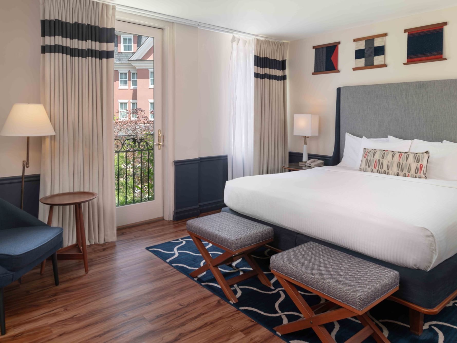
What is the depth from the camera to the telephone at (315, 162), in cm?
487.9
